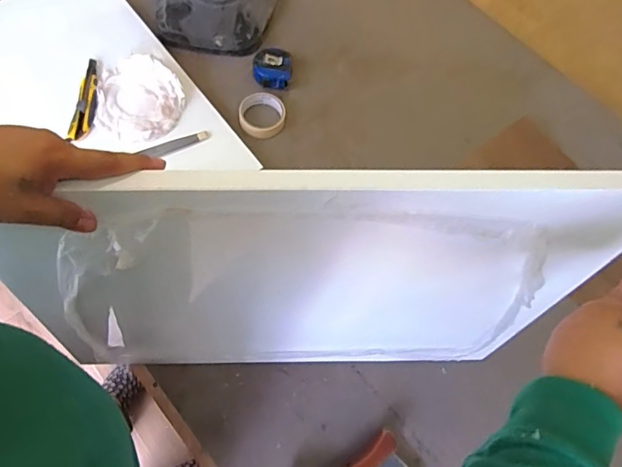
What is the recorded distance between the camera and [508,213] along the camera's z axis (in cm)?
44.2

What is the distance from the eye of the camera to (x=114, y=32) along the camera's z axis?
993 millimetres

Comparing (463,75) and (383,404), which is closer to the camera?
(383,404)

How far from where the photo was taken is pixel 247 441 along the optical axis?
0.69 meters

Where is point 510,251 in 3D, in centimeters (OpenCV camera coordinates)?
(19.3, 1.9, 49.4)

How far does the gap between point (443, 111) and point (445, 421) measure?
61.7 centimetres

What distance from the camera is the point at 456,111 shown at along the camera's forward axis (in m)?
1.03

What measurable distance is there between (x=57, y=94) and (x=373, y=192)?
0.90 metres

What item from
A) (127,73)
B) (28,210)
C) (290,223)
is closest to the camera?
(28,210)

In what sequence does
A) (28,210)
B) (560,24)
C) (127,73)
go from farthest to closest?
(560,24)
(127,73)
(28,210)

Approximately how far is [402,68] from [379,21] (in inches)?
4.46

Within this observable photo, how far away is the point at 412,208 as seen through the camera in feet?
1.39

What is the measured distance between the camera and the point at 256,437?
697 mm

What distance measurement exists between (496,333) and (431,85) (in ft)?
1.80

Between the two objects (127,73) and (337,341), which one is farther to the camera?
(127,73)

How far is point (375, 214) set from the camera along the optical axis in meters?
0.42

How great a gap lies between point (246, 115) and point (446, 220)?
584mm

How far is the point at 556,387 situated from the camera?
351 mm

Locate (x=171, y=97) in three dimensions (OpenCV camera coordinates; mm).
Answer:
(-259, -251, 880)

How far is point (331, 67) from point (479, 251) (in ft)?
2.02

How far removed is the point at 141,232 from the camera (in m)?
0.41

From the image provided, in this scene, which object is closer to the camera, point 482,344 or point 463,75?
point 482,344

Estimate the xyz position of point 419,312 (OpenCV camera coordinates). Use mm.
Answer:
(136, 102, 627)
